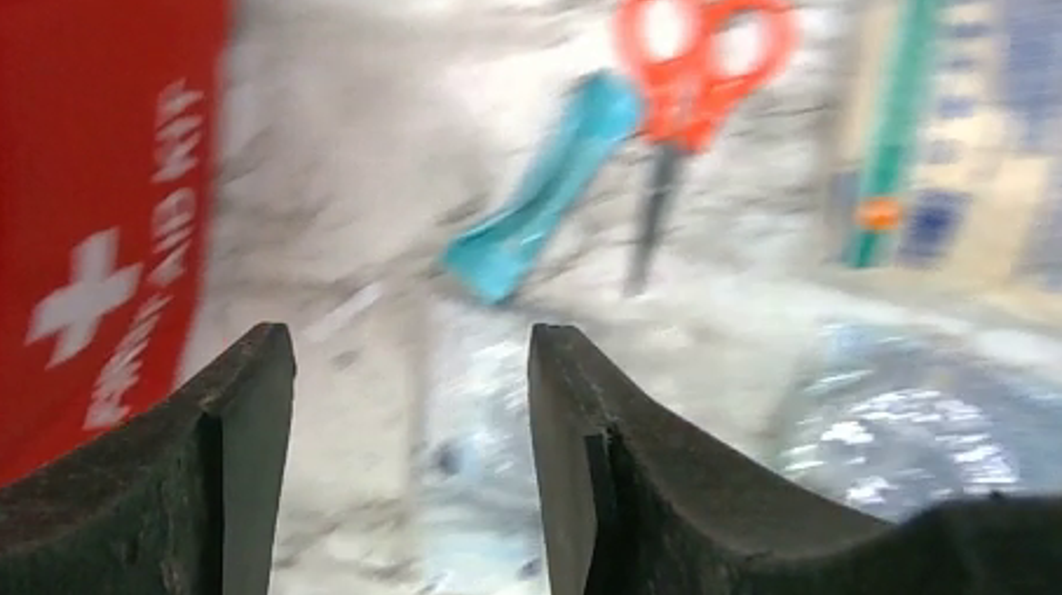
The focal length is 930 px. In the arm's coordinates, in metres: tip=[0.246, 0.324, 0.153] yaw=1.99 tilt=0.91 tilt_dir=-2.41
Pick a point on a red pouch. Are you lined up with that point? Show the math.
Red pouch: pixel (17, 155)
Going straight down, the gripper lands at: (590, 277)
Offset right in the image: about -0.108 m
Offset up in the image: about 0.034 m
Image right, in the arm's axes = (cos(yaw), sin(yaw)) = (cos(1.99), sin(1.99)) = (-0.407, 0.913)
Image up, in the arm's axes = (-sin(yaw), cos(yaw)) = (-0.913, -0.407)
Move = offset right * image right + offset up * image up = -0.108 * (-0.407, 0.913) + 0.034 * (-0.913, -0.407) = (0.013, -0.112) m
Goal = tip + move = (0.246, 0.324) + (0.013, -0.112) = (0.259, 0.212) m
Distance to move = sqrt(0.013^2 + (-0.112)^2) = 0.113 m
Lined up (within 0.02 m)? 0.113 >= 0.02, so no
